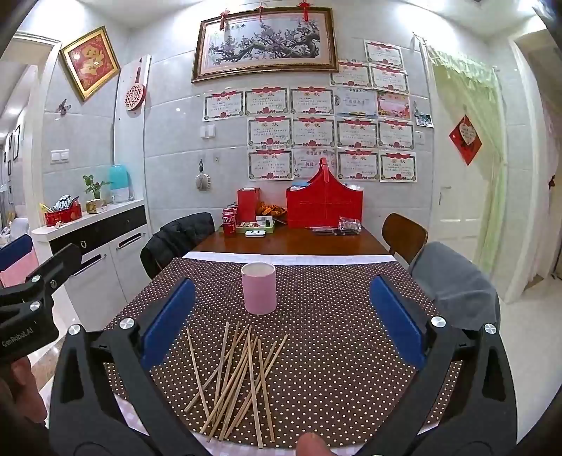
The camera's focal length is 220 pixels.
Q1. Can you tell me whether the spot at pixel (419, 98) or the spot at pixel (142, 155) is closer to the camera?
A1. the spot at pixel (419, 98)

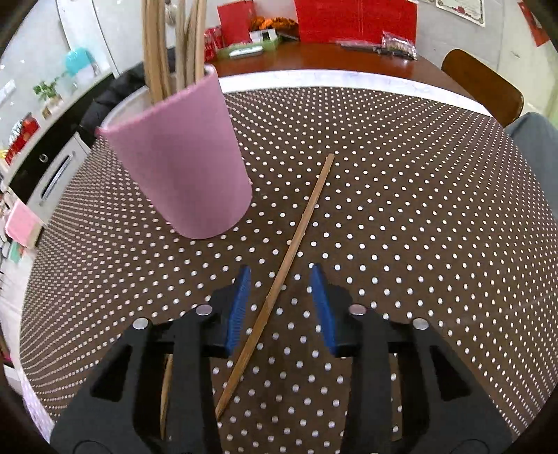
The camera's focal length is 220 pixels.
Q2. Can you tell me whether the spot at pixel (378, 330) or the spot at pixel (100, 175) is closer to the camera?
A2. the spot at pixel (378, 330)

